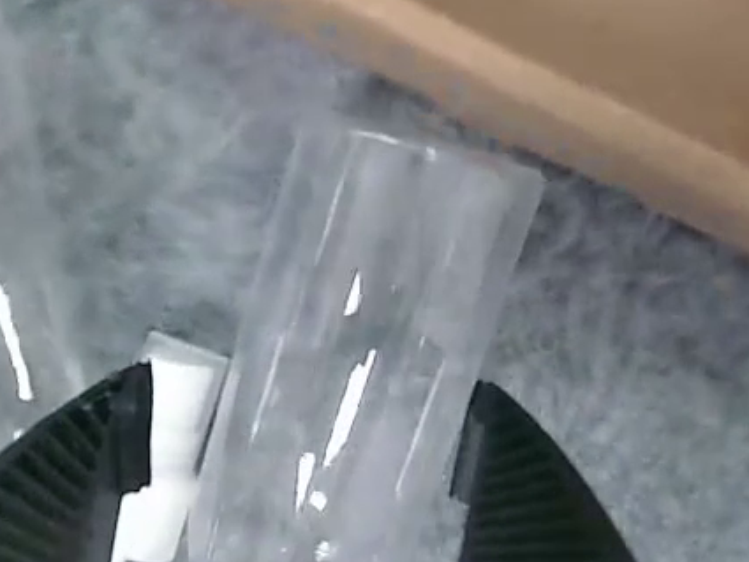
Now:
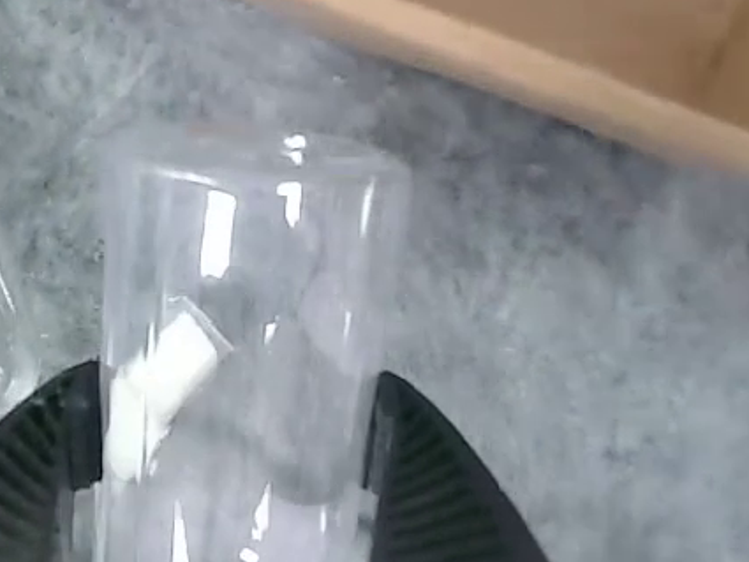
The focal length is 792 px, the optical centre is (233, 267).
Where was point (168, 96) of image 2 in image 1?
[261, 163]
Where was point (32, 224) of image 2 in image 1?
[93, 281]
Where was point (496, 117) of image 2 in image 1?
[614, 219]
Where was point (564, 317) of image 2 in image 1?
[669, 445]
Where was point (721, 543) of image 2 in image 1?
out of view
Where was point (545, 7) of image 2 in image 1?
[679, 109]
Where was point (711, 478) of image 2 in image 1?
out of view
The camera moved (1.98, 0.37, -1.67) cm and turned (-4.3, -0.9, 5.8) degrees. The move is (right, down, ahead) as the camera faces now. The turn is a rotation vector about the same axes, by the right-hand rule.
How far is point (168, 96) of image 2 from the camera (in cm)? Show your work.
In image 1: (261, 163)
Lens distortion: small
With the camera's turn undone = (261, 163) rotated by (4.3, 0.9, -5.8) degrees = (260, 99)
Parallax in x = 260 - 168 = 92 px
Pixels from centre = 260 - 233 = 27 px
Depth = (focal length * move right - pixels from centre * move ahead) / parallax = (792 * 1.98 - 27 * (-1.67)) / 92 = (1568.16 - (-45.09)) / 92 = 1613.25 / 92 = 17.5 cm
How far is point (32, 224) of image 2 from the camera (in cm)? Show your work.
In image 1: (93, 281)
Lens distortion: small
With the camera's turn undone = (93, 281) rotated by (4.3, 0.9, -5.8) degrees = (105, 235)
Parallax in x = 105 - 32 = 73 px
Pixels from centre = 105 - 233 = -128 px
Depth = (focal length * move right - pixels from centre * move ahead) / parallax = (792 * 1.98 - (-128) * (-1.67)) / 73 = (1568.16 - 213.76) / 73 = 1354.4 / 73 = 18.6 cm
